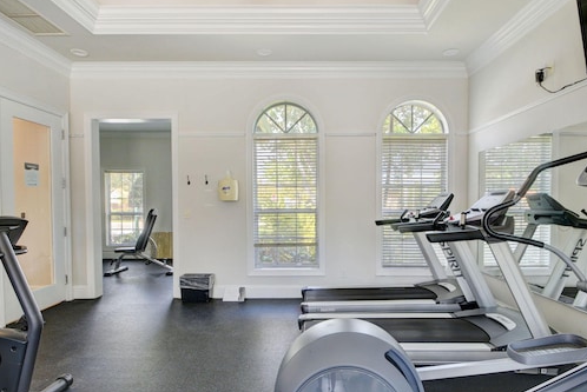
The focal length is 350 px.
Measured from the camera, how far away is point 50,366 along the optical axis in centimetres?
287

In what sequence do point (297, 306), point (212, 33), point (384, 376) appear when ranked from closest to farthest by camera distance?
point (384, 376) → point (212, 33) → point (297, 306)

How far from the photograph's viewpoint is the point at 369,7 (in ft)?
11.1

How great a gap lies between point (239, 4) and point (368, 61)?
1.66 meters

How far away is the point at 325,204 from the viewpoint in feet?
14.6

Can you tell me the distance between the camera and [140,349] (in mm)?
3186

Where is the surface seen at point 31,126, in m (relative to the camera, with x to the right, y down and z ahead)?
(-2.93, -0.78, 4.04)

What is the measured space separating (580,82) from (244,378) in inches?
130

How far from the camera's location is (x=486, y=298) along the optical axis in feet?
9.48

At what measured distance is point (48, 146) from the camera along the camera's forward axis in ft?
14.0

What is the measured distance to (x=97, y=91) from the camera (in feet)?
14.9

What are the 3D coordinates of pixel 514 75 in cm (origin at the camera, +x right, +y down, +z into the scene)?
(218, -118, 331)

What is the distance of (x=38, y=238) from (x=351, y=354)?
4.34m

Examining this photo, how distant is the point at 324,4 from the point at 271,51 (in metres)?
0.79

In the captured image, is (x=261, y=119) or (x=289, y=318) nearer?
(x=289, y=318)

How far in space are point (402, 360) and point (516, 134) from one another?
2.90 metres

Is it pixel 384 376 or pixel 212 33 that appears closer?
pixel 384 376

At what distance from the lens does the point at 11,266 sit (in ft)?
7.22

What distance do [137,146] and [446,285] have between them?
658 centimetres

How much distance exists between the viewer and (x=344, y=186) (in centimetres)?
442

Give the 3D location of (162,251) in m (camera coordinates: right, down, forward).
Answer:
(-2.67, 1.13, 7.33)

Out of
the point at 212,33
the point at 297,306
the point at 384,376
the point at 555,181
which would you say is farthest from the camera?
the point at 297,306
